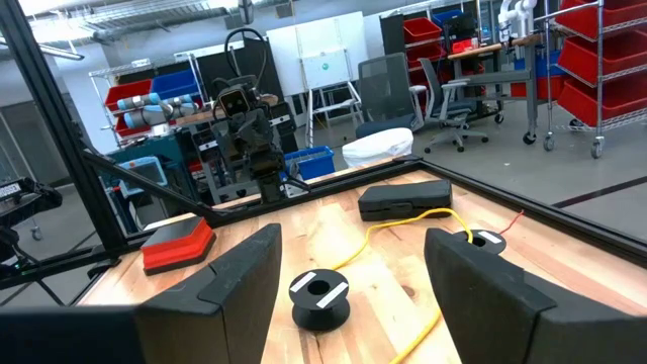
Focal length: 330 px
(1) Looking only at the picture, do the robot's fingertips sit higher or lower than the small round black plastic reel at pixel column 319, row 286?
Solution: higher
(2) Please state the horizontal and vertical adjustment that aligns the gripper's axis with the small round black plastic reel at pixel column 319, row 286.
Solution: left: 0.018 meters; down: 0.189 meters
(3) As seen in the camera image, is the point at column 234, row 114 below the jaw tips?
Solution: no
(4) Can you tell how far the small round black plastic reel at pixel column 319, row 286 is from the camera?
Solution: roughly 0.379 meters
